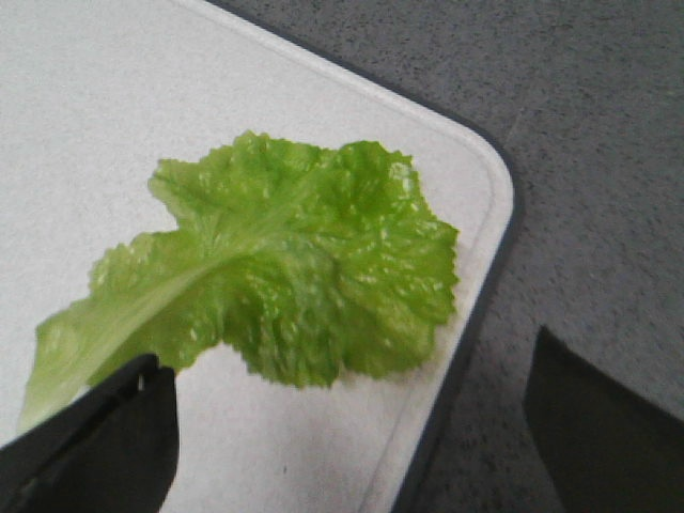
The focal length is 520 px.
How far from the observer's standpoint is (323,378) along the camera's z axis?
0.197 meters

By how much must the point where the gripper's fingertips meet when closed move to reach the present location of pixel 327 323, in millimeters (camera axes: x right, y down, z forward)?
(-7, -3, 75)

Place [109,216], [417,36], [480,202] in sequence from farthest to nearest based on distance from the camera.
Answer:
[417,36] → [480,202] → [109,216]

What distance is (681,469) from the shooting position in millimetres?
68

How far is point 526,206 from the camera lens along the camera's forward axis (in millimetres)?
255

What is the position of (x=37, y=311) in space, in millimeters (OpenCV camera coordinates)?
(-114, 26, 201)

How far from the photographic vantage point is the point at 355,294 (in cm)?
19.6

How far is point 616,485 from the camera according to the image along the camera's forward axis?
0.271 feet

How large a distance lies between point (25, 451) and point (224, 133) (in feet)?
0.611

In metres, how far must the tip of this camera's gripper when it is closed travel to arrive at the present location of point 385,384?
0.092

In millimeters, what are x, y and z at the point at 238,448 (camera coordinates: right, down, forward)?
(-36, 73, 189)

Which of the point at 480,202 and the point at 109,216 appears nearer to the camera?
the point at 109,216

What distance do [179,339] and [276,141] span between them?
0.100 meters

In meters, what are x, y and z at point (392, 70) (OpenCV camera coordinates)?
(0.029, -0.093, 0.282)

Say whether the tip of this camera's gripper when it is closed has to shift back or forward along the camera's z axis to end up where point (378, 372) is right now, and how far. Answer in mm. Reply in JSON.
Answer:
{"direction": "forward", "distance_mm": 76}

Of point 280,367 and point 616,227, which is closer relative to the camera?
point 280,367

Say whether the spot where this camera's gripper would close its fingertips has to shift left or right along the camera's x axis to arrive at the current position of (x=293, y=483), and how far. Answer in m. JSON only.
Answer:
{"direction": "left", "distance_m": 0.019}

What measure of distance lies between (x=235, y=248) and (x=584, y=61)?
0.230 m

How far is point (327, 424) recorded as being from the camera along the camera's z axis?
19.6 cm

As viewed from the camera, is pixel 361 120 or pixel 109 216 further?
pixel 361 120

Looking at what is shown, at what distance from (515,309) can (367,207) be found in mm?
80

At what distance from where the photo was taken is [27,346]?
19.6cm

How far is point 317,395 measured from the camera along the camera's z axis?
200 millimetres

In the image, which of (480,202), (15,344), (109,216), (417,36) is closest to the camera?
(15,344)

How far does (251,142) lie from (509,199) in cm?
12.2

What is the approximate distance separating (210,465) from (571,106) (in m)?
0.248

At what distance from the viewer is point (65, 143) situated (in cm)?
23.2
